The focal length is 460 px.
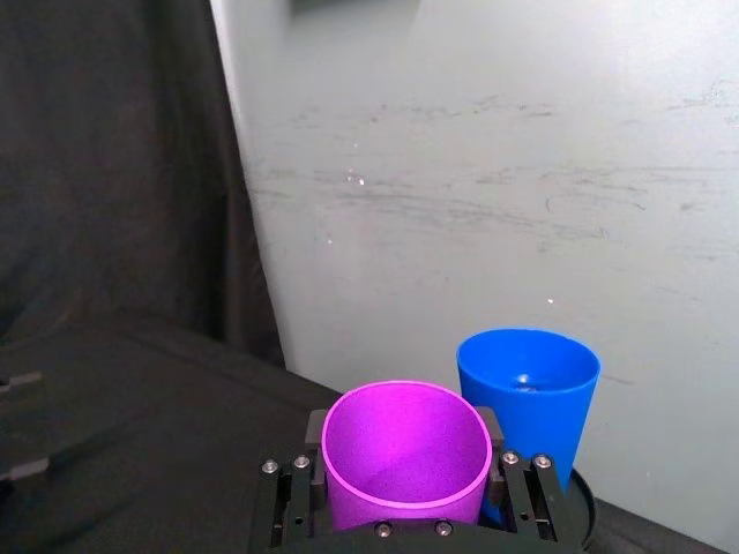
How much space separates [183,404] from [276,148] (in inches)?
21.01

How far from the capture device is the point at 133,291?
2.562 ft

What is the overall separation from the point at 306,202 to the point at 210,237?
0.655ft

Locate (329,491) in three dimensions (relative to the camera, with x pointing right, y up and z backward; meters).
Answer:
(-0.012, -0.065, -0.138)

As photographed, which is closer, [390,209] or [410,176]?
[410,176]

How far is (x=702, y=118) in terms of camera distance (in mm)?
446

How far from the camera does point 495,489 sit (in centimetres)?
14.0

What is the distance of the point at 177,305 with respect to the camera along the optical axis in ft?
2.747

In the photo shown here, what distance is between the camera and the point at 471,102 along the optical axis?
0.592m

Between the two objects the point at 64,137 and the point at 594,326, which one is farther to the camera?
the point at 64,137

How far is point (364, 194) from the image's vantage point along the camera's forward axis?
759 millimetres

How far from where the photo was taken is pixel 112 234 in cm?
74.3

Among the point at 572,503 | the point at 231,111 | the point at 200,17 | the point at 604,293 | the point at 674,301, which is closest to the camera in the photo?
the point at 572,503

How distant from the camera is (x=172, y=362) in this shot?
22.95 inches

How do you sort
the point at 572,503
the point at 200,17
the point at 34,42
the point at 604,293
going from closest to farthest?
the point at 572,503, the point at 604,293, the point at 34,42, the point at 200,17

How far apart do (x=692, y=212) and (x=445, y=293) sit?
339mm

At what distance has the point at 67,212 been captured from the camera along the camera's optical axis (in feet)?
2.279

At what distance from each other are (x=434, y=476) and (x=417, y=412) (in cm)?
2.5

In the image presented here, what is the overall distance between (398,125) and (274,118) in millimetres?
286

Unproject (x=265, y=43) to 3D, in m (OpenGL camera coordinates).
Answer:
(-0.183, 0.415, -0.798)

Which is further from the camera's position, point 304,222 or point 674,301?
point 304,222

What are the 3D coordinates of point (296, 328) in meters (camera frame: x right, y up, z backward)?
(-0.159, -0.111, -0.998)

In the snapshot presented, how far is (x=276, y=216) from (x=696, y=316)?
0.716 meters
